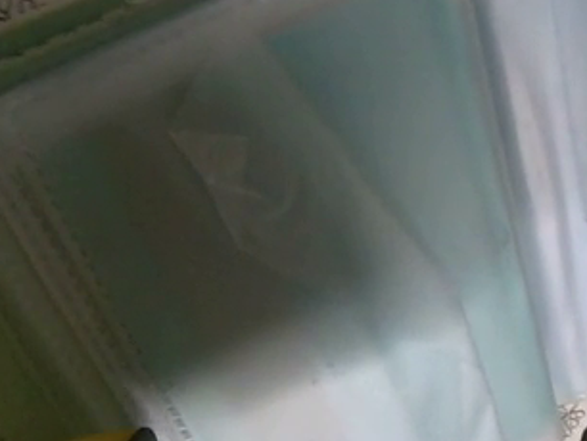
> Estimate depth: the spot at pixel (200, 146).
It's roughly 9.0 centimetres from the lens.
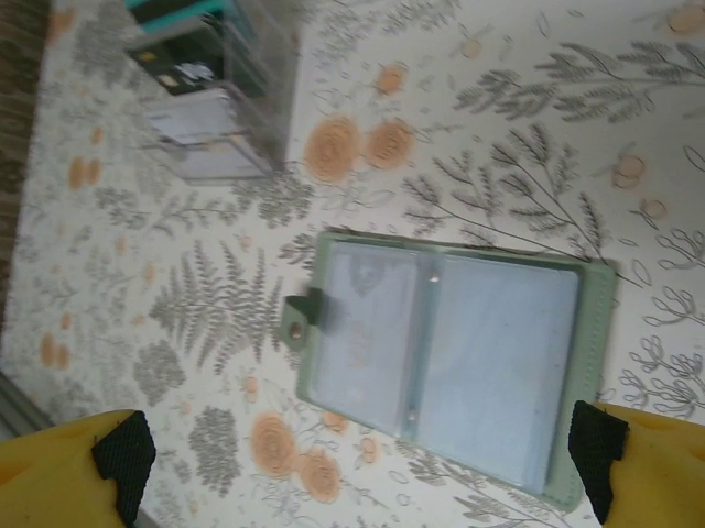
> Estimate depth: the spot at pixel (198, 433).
It's roughly 32.3 centimetres from the lens.
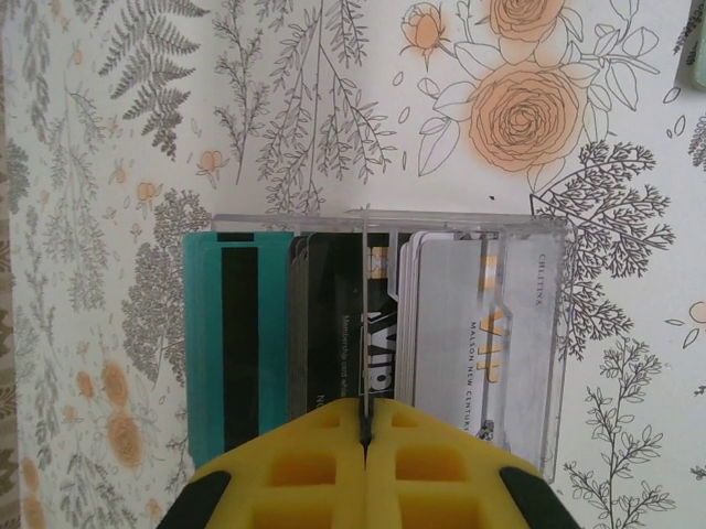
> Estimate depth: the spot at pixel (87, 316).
It's roughly 31.4 centimetres from the lens.
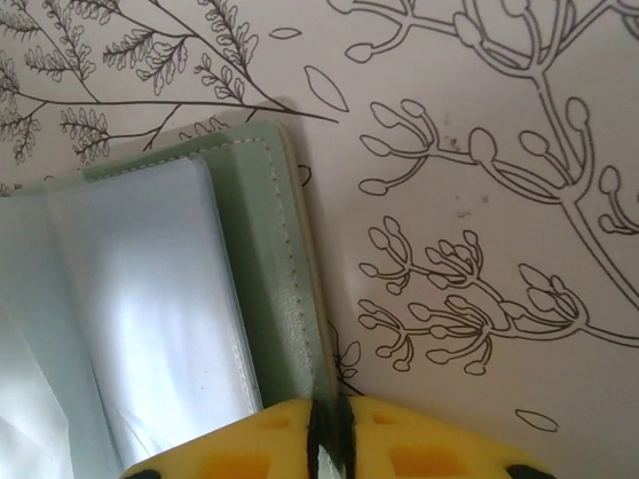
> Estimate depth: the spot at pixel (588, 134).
It's roughly 6.4 centimetres from the lens.
